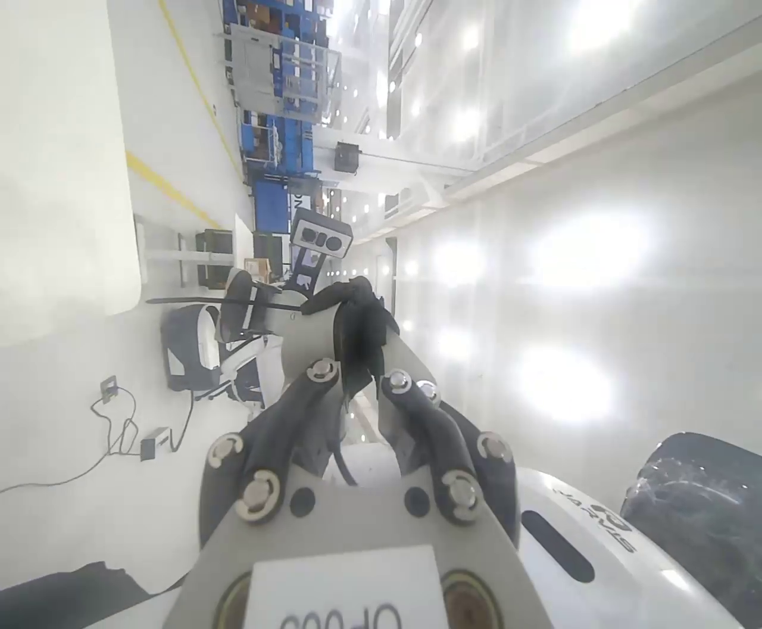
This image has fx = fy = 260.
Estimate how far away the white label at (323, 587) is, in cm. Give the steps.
Physical span ≈ 3.6 cm
Edges: (250, 587), (440, 587)
Span in pixels = 440 − 250 = 190 px
Distance = focal length × physical span ÷ span in pixels = 260 × 3.6 ÷ 190 = 4.9 cm
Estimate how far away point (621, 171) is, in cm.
341.8
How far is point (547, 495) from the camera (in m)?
0.306
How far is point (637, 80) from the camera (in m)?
2.916
